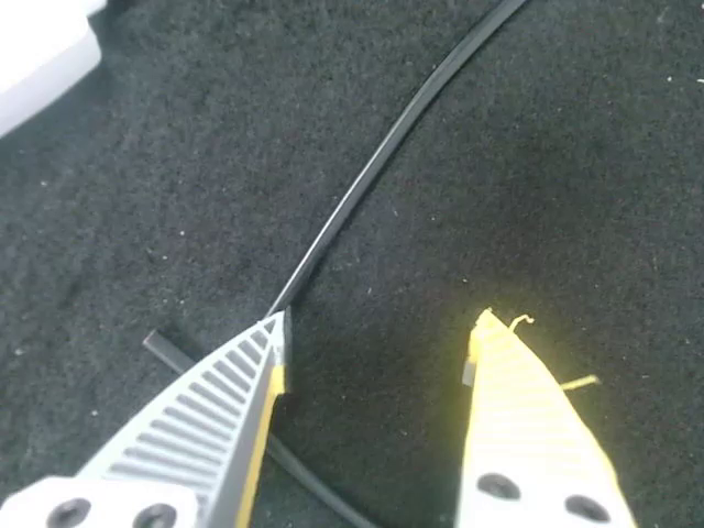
Query: Which lies at a shorter distance from the camera: the spot at (474, 166) or the spot at (100, 199)? Format: JSON
Result: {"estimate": "spot at (100, 199)"}
Query: For this image, is the spot at (497, 76) less than 4 in away from the camera? Format: JSON
Result: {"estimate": false}
Query: i need the depth for the spot at (245, 303)
Use inches. Format: JSON
Result: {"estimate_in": 5.2}
Query: Compute the depth of the spot at (649, 112) in camera coordinates. Use inches. Format: JSON
Result: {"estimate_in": 6.4}
Query: Depth reading at the spot at (76, 132)? Use inches. Format: JSON
Result: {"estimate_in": 5.0}
Query: Distance from the spot at (567, 81) to the spot at (497, 76)? Use inches. Format: JSON
Result: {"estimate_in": 0.9}
Query: Could you estimate how far the spot at (567, 81) is from the camera? Use inches. Format: JSON
Result: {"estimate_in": 6.2}
